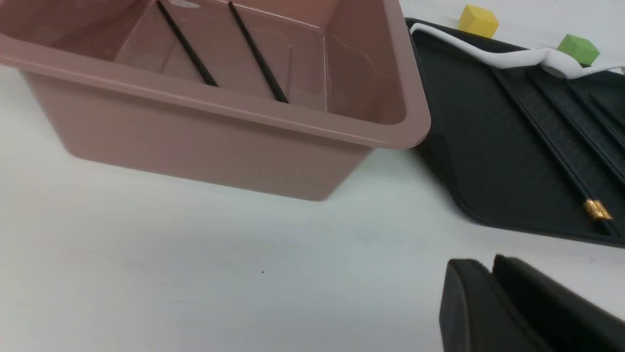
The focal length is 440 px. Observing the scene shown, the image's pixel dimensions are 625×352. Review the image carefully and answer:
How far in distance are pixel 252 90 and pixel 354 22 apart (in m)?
0.106

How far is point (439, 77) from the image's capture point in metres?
0.456

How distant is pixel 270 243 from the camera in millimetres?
263

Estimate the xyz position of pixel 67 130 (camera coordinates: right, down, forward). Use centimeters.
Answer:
(-13.1, -2.7, 23.6)

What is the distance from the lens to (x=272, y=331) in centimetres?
22.7

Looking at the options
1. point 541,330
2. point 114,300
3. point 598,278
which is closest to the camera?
point 541,330

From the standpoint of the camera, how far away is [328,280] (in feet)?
0.843

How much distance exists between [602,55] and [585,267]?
476mm

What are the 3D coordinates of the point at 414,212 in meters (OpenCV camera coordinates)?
(0.072, 0.022, 0.316)

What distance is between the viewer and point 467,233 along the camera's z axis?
31.7 cm

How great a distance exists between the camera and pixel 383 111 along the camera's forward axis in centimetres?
27.1

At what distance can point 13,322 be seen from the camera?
196 mm

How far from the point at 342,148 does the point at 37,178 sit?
0.171 m

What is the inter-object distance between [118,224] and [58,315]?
5.6 centimetres

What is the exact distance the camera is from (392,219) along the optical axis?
0.305 metres

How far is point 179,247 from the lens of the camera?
0.244 meters

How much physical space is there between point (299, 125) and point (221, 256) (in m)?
0.092

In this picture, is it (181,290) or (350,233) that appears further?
(350,233)

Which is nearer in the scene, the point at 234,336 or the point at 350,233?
the point at 234,336

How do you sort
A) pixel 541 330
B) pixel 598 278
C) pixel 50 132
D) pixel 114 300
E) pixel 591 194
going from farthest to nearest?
pixel 591 194
pixel 598 278
pixel 50 132
pixel 114 300
pixel 541 330

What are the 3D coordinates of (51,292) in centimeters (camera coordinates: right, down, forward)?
(-12.4, 5.2, 20.9)

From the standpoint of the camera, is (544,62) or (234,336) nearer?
(234,336)

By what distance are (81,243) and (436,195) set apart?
0.239 meters
